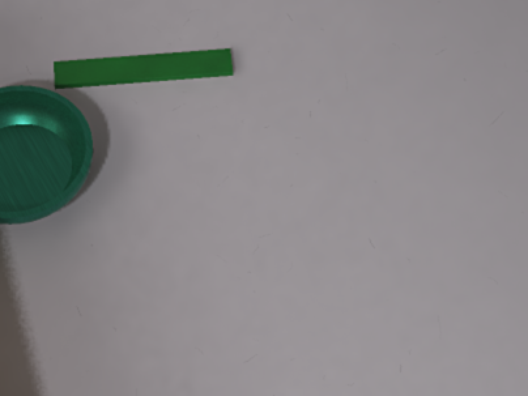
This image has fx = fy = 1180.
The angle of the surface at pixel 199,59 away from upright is 90 degrees.
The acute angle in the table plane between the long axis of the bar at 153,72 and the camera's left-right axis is 6 degrees.
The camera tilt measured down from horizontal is 60 degrees.
